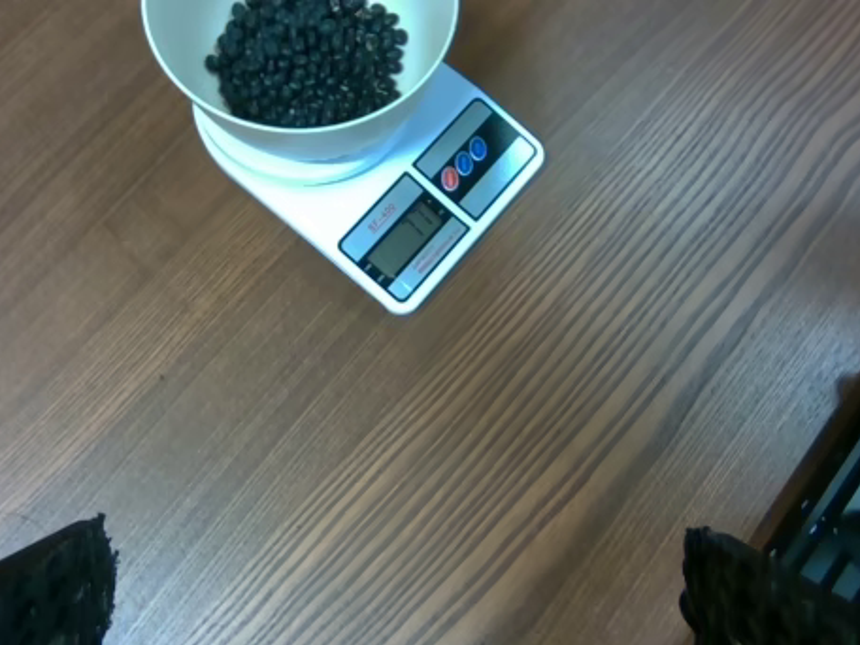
Is the bowl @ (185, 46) on the left or right of the gripper as seen in the photo? Answer: Pretty sure it's left.
I want to know the distance between the gripper fingertips and the white scale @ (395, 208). Use cm. Answer: Something like 31.1 centimeters.
If we only count the gripper's forward direction, how far is the bowl from the fingertips? Use cm. Answer: Close to 31.9 centimeters.
Which one, up or down in the camera frame, makes the tool point straight at the bowl? Answer: Direction: up.
